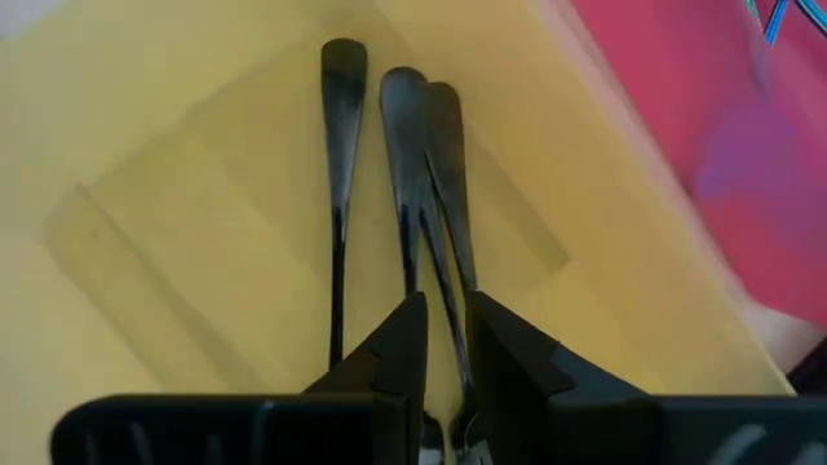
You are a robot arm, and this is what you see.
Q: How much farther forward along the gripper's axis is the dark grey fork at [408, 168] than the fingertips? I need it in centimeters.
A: 7.7 cm
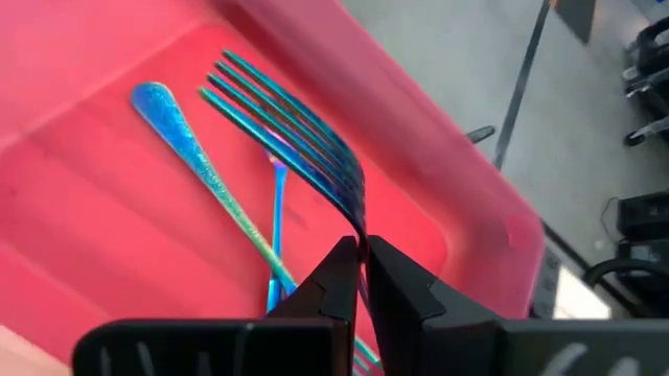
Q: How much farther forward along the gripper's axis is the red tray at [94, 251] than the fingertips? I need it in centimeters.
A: 3.8 cm
